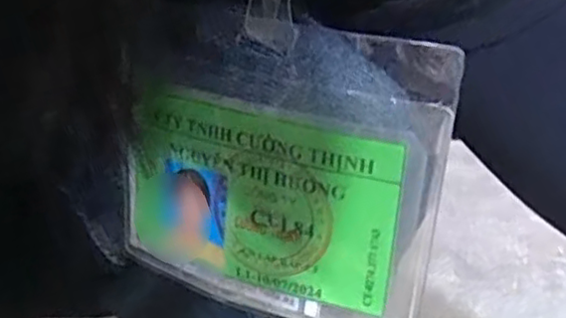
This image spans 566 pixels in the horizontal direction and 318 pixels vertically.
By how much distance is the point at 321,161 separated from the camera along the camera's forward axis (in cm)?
18.2

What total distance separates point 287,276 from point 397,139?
2.07 inches

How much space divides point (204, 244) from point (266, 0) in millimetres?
75

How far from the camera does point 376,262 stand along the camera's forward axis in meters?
0.185

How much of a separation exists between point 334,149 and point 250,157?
2.5 cm

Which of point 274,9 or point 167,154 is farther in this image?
point 167,154

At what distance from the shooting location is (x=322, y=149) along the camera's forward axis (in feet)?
0.594

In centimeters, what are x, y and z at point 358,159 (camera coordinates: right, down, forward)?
(1.9, 0.0, 17.8)

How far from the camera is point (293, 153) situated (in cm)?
18.5

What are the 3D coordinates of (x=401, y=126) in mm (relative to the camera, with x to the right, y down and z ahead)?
(29, -8, 171)

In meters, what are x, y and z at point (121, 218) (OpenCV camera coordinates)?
(-0.053, 0.019, 0.224)

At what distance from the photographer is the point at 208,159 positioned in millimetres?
198

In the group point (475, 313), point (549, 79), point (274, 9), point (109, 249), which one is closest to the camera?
point (274, 9)

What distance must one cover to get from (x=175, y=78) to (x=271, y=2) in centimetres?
4.2

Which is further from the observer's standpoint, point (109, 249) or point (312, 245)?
point (109, 249)

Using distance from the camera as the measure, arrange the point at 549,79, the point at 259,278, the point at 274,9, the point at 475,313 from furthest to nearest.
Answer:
the point at 475,313, the point at 549,79, the point at 259,278, the point at 274,9

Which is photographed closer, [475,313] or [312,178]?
[312,178]

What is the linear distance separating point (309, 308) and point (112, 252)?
0.075 m

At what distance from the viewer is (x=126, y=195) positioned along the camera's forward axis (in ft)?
0.725

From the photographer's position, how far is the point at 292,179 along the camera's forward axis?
0.187 m

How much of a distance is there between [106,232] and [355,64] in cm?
10.7

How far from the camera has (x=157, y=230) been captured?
0.705 feet

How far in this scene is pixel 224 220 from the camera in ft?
0.656
